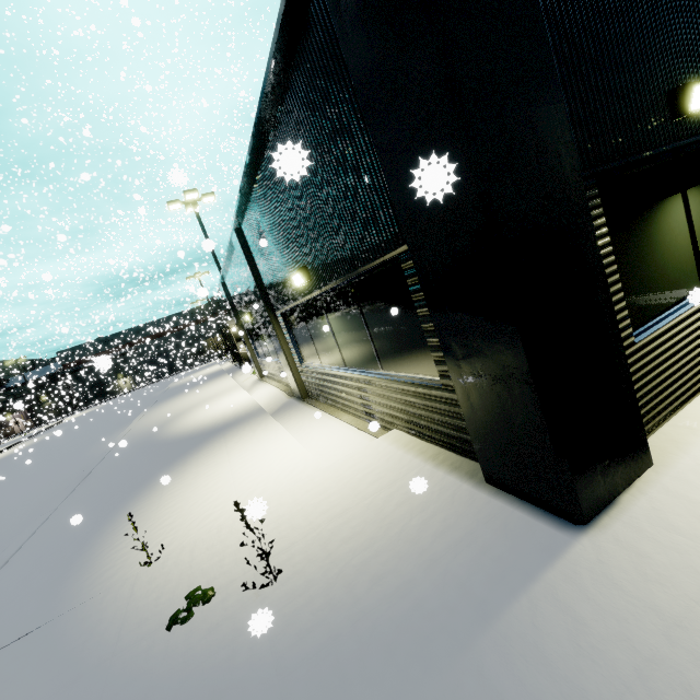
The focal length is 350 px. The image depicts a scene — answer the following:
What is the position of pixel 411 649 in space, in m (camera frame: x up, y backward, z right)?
(-1.84, -2.16, 0.38)

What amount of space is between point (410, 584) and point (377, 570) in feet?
1.08

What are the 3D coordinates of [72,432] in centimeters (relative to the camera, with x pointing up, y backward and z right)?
(-643, -2727, -2160)

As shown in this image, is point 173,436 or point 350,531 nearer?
point 350,531

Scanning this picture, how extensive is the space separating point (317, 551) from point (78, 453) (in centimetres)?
1811

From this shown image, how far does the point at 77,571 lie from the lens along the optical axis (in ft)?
15.4

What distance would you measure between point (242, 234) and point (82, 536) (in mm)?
7265

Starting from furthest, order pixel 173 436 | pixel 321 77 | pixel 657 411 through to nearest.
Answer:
pixel 173 436 → pixel 321 77 → pixel 657 411

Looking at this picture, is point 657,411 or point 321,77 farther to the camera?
point 321,77

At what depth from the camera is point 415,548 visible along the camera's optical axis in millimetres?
2924

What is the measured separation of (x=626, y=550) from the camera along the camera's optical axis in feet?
7.45

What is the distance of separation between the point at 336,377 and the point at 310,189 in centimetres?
358

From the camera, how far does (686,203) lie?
3.65m

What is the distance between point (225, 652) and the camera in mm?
2619

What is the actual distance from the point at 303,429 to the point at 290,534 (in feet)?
12.4

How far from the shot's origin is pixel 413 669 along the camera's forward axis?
2043 mm

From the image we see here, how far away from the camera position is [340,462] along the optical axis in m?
4.98

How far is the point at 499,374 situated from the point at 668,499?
57.5 inches

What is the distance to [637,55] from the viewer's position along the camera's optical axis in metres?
3.15

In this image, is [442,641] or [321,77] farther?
[321,77]

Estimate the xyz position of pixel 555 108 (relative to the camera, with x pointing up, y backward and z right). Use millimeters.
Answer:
(1684, -2443, 1432)

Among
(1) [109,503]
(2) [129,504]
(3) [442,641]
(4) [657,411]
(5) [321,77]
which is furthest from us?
(1) [109,503]

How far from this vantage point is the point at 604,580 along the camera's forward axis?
84.3 inches
